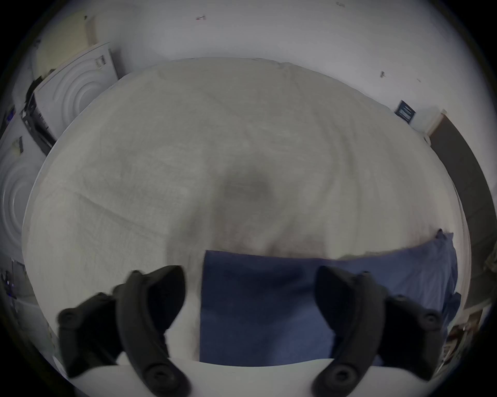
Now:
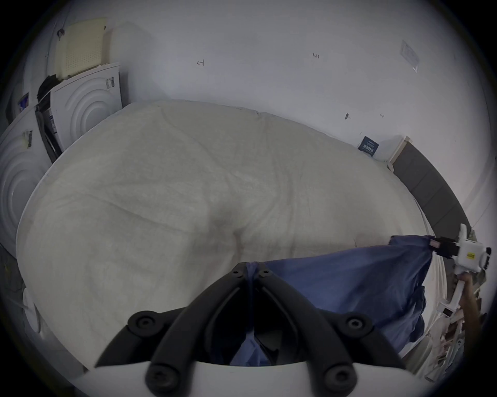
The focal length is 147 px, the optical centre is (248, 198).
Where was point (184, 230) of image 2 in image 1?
[171, 236]
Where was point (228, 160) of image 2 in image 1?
[248, 107]
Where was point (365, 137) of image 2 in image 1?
[401, 101]
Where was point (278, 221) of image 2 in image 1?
[340, 208]
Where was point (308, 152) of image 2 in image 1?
[352, 107]
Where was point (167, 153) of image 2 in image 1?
[157, 111]
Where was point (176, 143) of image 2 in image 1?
[170, 97]
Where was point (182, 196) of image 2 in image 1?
[169, 169]
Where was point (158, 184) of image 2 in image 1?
[136, 155]
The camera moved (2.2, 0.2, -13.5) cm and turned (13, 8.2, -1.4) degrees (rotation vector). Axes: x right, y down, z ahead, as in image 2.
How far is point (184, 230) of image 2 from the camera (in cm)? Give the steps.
In image 1: (171, 236)
Lens distortion: too large to triangulate
Depth by eye ≈ 23.2 cm
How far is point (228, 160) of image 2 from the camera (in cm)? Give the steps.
In image 1: (248, 107)
Lens distortion: too large to triangulate
Depth by eye ≈ 37.3 cm
